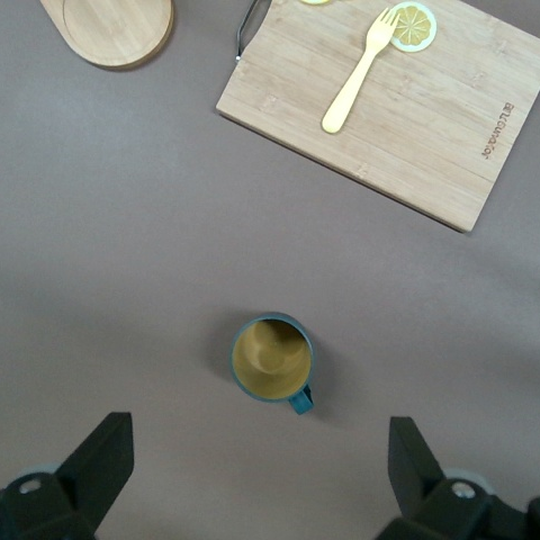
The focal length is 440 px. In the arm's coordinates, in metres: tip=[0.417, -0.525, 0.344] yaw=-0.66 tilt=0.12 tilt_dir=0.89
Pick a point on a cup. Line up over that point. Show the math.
Cup: pixel (271, 349)
Going straight down, the gripper lands at: (280, 337)
Offset right in the image: about -0.011 m
Offset up in the image: about -0.014 m
Image right, in the arm's axes = (cos(yaw), sin(yaw)) = (cos(-0.66), sin(-0.66)) = (0.790, -0.613)
Image up, in the arm's axes = (-sin(yaw), cos(yaw)) = (0.613, 0.790)
Move = offset right * image right + offset up * image up = -0.011 * (0.790, -0.613) + (-0.014) * (0.613, 0.790) = (-0.017, -0.004) m
Target = tip + move = (0.417, -0.525) + (-0.017, -0.004) = (0.400, -0.529) m
Distance to move = sqrt((-0.017)^2 + (-0.004)^2) = 0.017 m
Lined up already (within 0.02 m)? 0.017 < 0.02, so yes
